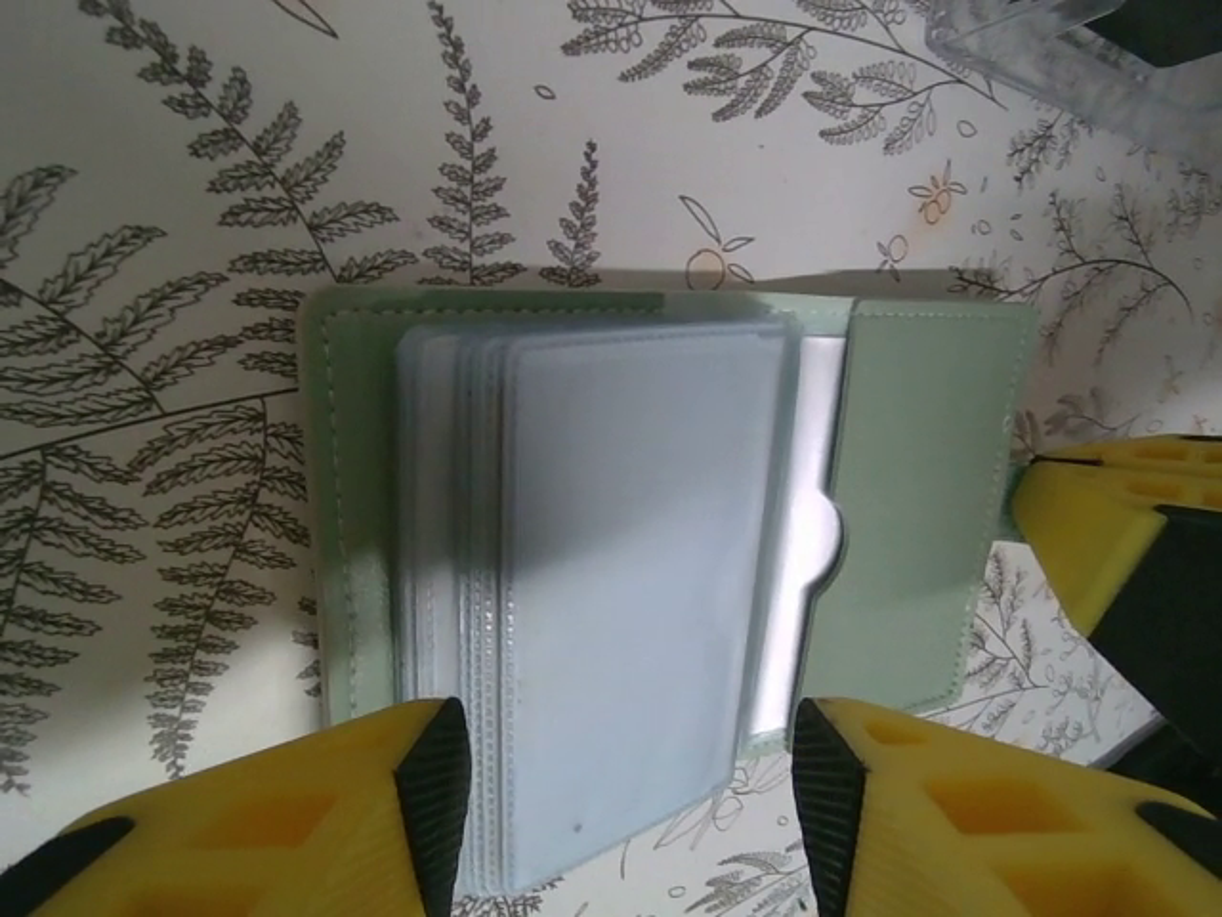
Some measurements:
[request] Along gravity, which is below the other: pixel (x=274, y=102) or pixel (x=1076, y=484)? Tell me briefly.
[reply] It's pixel (x=274, y=102).
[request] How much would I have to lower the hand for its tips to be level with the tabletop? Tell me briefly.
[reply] I'd estimate 4.1 centimetres.
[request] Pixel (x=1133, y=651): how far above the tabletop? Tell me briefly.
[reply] Its height is 4.9 centimetres.
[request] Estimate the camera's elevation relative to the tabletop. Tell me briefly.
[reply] It's 10.5 centimetres up.
